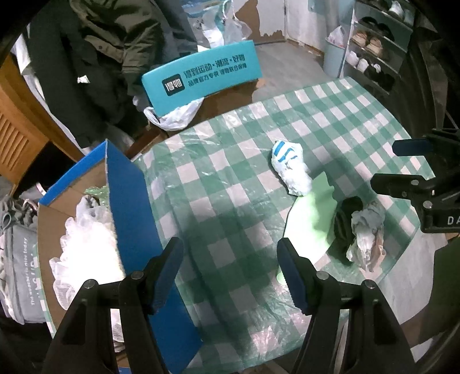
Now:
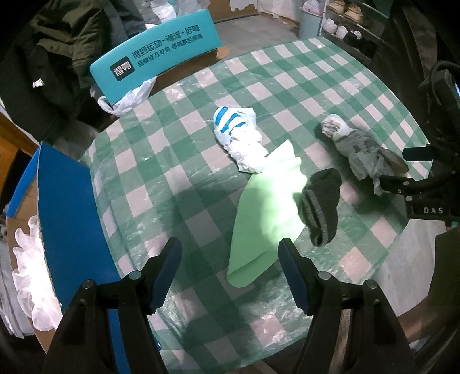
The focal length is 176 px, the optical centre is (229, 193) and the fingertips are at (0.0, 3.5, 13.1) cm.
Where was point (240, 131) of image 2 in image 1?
[294, 162]
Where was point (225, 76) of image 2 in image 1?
[274, 111]
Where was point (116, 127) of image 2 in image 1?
[176, 140]
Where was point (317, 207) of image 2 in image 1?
[346, 224]
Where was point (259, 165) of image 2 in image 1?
[305, 190]
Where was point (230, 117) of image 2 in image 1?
[286, 150]
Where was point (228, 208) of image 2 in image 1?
[279, 222]
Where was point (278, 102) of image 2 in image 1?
[316, 139]
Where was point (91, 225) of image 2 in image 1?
[147, 226]
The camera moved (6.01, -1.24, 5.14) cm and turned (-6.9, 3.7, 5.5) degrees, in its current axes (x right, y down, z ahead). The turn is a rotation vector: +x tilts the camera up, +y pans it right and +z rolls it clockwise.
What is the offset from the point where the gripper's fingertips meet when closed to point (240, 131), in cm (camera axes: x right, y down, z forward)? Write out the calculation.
In image 1: (294, 162)
Lens distortion: too large to triangulate
Depth ≈ 18.7 cm
Right of the camera ≈ 1.3 cm
Down from the camera ≈ -6.9 cm
Offset = (right, down, depth) - fingertips = (1.3, -6.9, 18.7) - (0.0, 3.5, 13.1) = (1.3, -10.4, 5.6) cm
Between the fingers? no
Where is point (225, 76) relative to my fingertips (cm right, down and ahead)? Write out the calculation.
In image 1: (274, 111)
Lens distortion: too large to triangulate
Depth ≈ 25.3 cm
Right of the camera ≈ -0.6 cm
Down from the camera ≈ -20.0 cm
Offset = (right, down, depth) - fingertips = (-0.6, -20.0, 25.3) - (0.0, 3.5, 13.1) = (-0.6, -23.5, 12.2) cm
Between the fingers? no
